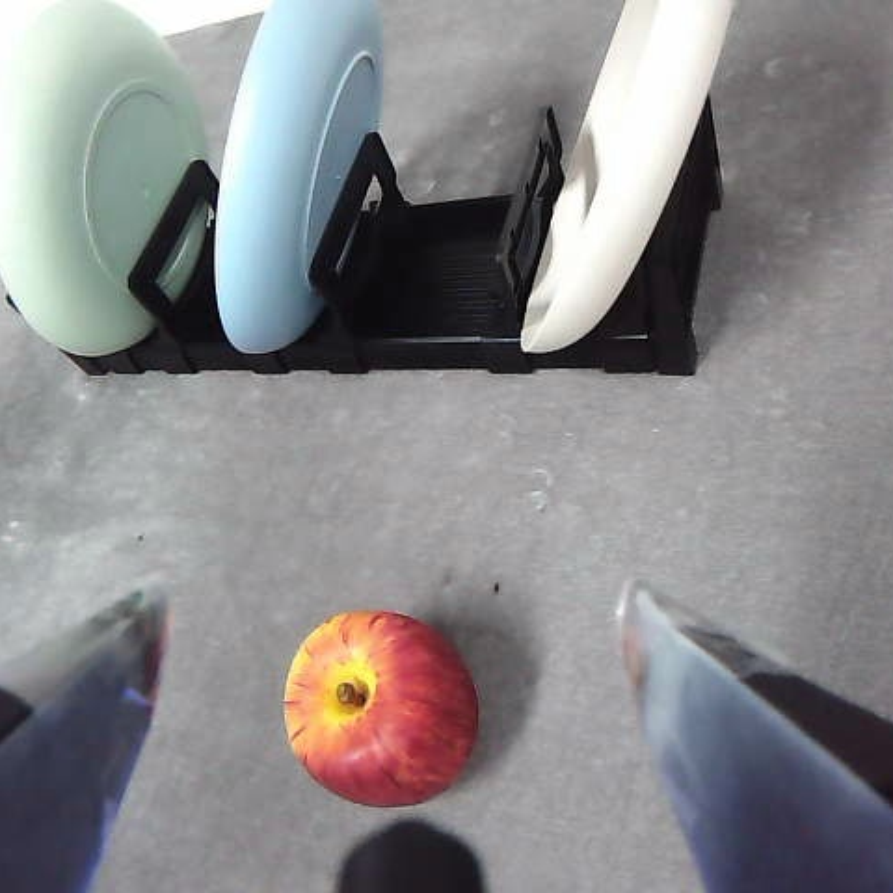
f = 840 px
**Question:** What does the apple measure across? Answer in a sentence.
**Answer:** The span of the apple from edge to edge is 2.8 inches.

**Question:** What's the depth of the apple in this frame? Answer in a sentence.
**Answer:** In this image, the depth of the apple is roughly 11.6 inches.

